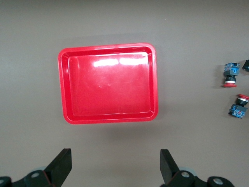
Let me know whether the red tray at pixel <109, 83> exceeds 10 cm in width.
yes

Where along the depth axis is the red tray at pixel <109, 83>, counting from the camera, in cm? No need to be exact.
54

